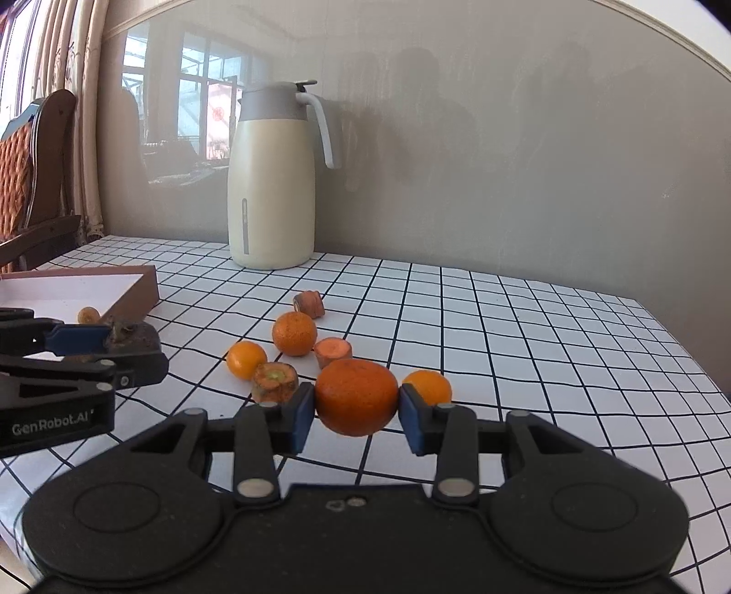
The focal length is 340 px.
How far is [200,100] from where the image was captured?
0.522 metres

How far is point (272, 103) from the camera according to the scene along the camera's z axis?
0.387 meters

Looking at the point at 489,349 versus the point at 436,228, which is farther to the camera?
the point at 436,228

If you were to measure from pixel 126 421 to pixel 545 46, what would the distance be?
71.4cm

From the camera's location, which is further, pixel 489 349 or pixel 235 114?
pixel 235 114

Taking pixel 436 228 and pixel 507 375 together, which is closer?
pixel 507 375

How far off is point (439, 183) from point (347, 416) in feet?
1.540

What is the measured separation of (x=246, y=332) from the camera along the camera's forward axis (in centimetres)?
33.0

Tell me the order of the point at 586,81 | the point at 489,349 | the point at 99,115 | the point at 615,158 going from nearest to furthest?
the point at 489,349 < the point at 586,81 < the point at 615,158 < the point at 99,115

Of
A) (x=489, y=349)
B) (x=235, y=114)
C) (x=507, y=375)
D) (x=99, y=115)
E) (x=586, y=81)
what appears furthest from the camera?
(x=99, y=115)

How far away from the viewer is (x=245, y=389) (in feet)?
0.829

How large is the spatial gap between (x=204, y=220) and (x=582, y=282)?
2.395ft

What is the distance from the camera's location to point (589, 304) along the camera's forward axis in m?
0.441

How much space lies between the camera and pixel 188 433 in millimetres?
75

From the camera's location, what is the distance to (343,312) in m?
0.379

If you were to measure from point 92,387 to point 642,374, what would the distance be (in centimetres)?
45.7

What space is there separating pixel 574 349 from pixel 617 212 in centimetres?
31.9

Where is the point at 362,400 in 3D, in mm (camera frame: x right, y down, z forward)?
(2, 34, 130)

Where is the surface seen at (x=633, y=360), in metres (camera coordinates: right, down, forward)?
(0.325, 0.057, 0.302)

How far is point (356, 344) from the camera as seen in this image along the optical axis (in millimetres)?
322

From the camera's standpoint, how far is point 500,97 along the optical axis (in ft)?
1.387

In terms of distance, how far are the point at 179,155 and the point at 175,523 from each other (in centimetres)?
72.4

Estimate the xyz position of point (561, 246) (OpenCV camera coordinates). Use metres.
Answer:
(0.346, -0.110, 0.495)
